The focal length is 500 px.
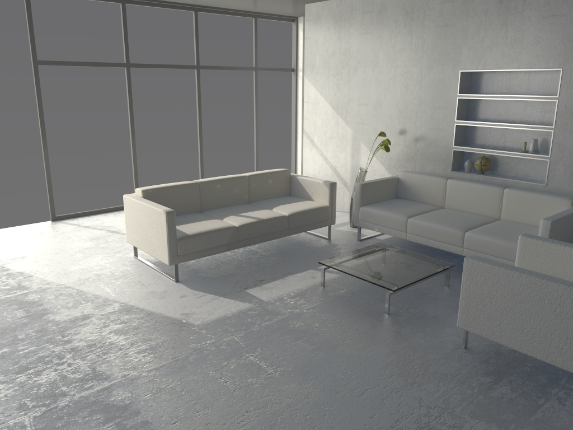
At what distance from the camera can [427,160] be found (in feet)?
17.1

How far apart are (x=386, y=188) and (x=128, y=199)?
2553 millimetres

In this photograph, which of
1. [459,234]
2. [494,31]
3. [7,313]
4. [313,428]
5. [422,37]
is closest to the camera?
[313,428]

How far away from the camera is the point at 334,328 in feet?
10.6

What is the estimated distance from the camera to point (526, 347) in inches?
103

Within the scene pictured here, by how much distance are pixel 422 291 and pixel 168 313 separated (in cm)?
190

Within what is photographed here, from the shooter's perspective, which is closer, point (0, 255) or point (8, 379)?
point (8, 379)

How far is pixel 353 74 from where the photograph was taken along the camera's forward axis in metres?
5.78

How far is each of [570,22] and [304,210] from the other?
2703mm

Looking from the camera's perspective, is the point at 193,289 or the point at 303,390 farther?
the point at 193,289

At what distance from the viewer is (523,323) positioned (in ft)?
8.55

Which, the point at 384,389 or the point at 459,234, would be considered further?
the point at 459,234

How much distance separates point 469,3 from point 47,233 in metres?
4.78

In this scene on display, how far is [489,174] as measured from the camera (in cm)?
488

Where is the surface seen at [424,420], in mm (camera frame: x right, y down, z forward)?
(654, 972, 2351)

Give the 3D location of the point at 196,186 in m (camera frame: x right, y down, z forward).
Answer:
(-0.84, -0.26, 4.59)

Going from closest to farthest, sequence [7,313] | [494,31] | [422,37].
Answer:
[7,313]
[494,31]
[422,37]

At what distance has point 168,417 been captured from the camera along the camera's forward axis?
2.36 m

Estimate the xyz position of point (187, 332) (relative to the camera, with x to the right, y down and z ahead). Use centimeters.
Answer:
(-63, 75, 316)

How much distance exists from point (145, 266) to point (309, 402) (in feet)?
7.65

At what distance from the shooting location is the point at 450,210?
4.76m

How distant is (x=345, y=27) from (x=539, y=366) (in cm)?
430

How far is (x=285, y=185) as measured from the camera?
17.4ft
